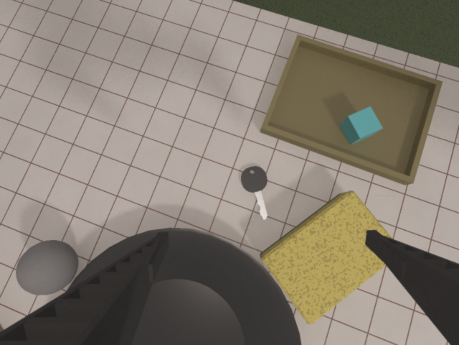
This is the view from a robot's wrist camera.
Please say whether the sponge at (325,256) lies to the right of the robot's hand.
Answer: Yes.
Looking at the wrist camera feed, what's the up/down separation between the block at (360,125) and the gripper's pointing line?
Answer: 5.7 cm up.
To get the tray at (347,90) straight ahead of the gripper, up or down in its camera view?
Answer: Up.
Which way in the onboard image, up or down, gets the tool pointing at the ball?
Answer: Down.
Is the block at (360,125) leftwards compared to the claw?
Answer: No.
